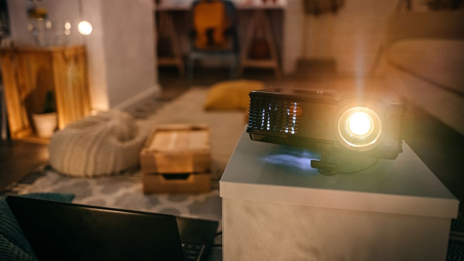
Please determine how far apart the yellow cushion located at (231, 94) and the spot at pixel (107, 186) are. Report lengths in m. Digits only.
1.63
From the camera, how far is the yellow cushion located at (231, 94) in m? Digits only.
3.69
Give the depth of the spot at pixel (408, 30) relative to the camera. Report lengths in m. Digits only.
3.59
